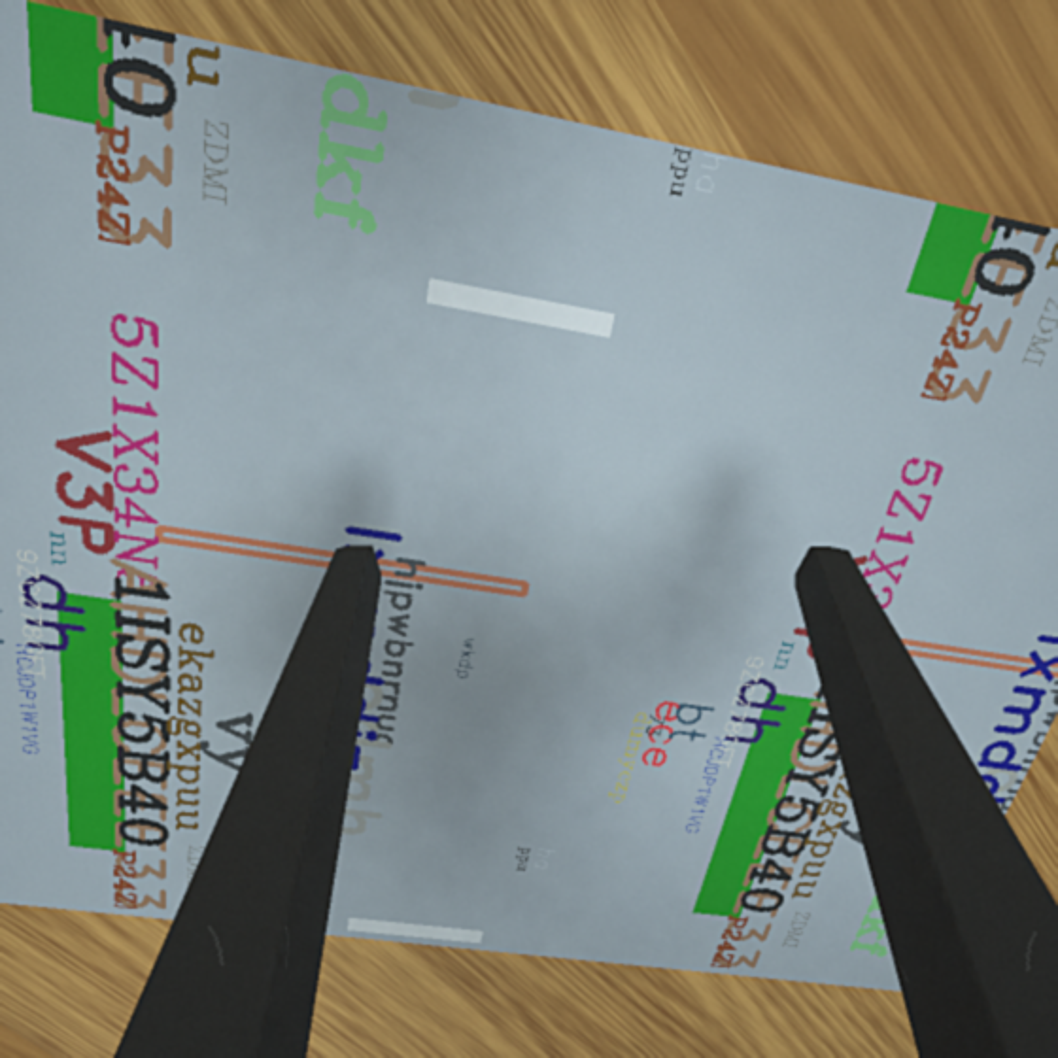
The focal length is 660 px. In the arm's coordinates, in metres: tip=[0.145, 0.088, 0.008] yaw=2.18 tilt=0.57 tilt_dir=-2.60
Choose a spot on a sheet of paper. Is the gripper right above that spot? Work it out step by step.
Sheet of paper: at (514, 484)
Going straight down, the gripper lands at: (571, 507)
Error right in the image: about -0.012 m
Error up in the image: about 0.005 m
Image right, in the arm's axes = (cos(yaw), sin(yaw)) = (cos(2.18), sin(2.18)) = (-0.572, 0.820)
Image up, in the arm's axes = (-sin(yaw), cos(yaw)) = (-0.820, -0.572)
Move = error right * image right + error up * image up = -0.012 * (-0.572, 0.820) + 0.005 * (-0.820, -0.572) = (0.003, -0.013) m
Goal = tip + move = (0.145, 0.088) + (0.003, -0.013) = (0.148, 0.075) m
Distance to move = sqrt(0.003^2 + (-0.013)^2) = 0.013 m
Lined up (within 0.02 m)? 0.013 < 0.02, so yes
